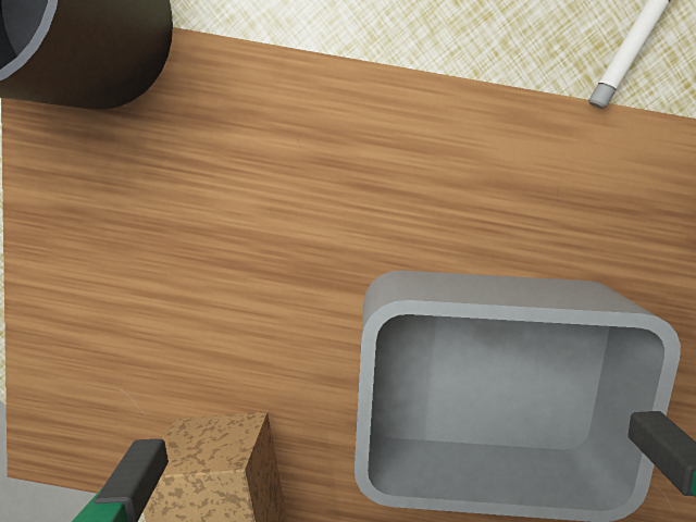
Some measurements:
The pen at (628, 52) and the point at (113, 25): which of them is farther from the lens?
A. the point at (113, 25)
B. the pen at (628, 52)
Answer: B
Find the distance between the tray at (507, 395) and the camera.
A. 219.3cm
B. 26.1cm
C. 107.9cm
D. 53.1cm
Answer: B
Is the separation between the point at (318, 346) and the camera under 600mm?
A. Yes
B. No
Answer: A
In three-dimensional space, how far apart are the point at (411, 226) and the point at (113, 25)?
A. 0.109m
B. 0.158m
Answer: B
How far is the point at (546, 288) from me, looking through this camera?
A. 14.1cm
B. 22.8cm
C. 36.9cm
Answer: B
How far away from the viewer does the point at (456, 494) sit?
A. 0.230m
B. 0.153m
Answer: A
